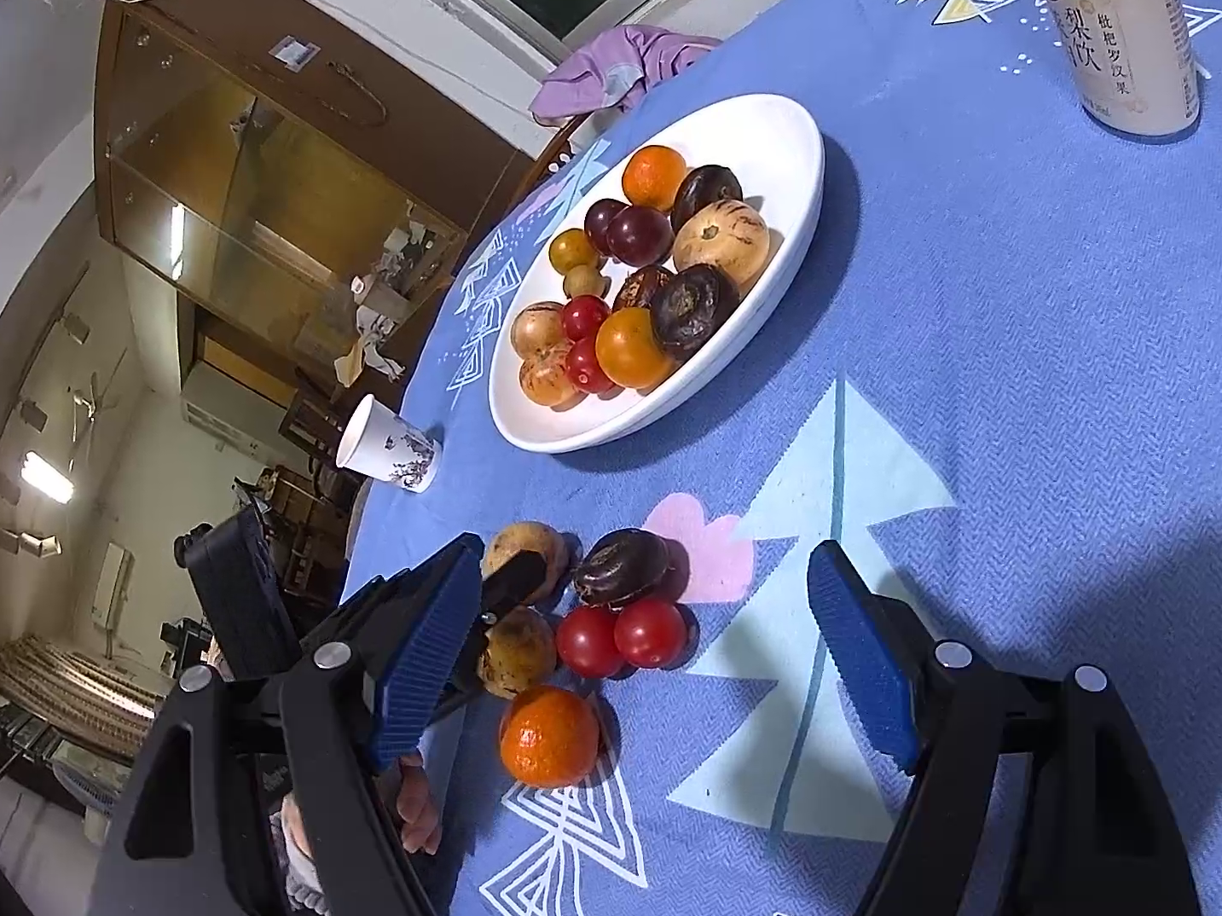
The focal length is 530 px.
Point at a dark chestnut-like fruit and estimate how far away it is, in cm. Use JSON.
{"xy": [697, 301], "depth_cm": 21.0}
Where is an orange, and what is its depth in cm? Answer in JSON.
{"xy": [550, 728], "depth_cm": 17.0}
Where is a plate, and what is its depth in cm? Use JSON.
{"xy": [768, 140], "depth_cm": 27.4}
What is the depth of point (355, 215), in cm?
124.5
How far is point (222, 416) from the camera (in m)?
3.501
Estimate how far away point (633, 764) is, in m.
0.175
